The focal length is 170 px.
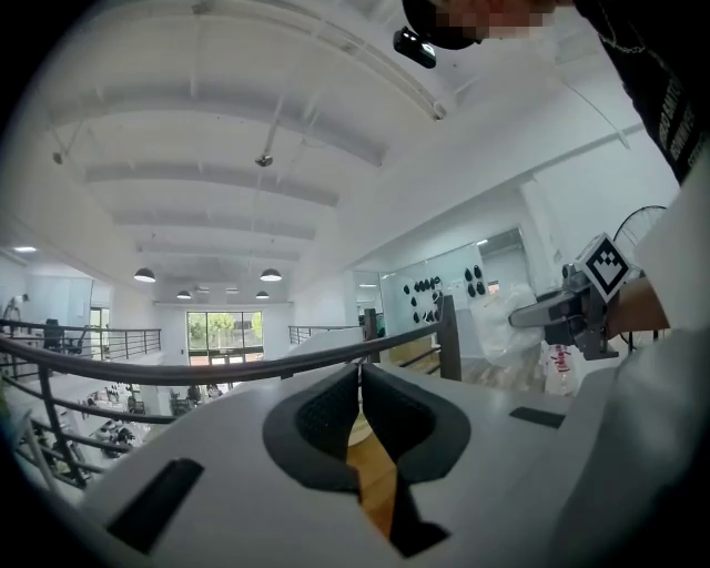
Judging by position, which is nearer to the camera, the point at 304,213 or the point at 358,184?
the point at 358,184

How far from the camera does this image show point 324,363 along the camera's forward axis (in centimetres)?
79.3

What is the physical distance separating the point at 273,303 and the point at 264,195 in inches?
169.99

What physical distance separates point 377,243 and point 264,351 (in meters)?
5.902

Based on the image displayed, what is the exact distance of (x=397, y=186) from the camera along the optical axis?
2159 millimetres

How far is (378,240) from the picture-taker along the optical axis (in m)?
2.478

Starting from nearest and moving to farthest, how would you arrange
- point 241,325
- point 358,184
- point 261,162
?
point 261,162, point 358,184, point 241,325

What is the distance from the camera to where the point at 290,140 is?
75.71 inches

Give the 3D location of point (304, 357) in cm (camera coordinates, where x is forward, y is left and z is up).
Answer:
(74.8, 25.2, -36.2)

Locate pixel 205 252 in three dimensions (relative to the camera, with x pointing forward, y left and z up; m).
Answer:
(3.894, 4.427, 0.892)

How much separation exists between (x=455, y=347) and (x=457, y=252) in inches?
96.24

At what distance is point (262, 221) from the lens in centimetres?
380.8

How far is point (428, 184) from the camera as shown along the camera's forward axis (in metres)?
1.761

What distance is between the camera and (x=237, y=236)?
3.954 m

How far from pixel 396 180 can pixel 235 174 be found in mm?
2791

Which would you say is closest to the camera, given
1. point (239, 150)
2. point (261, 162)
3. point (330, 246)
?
point (261, 162)

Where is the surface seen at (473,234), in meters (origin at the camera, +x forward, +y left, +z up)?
(2.668, -2.137, 0.888)

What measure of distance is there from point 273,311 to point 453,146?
6.903 metres

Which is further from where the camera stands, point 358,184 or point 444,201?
point 358,184

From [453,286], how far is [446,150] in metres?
2.625

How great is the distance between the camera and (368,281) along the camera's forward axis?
4.749m

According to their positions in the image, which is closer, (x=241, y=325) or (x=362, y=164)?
(x=362, y=164)

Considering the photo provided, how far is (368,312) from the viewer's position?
266.6 cm
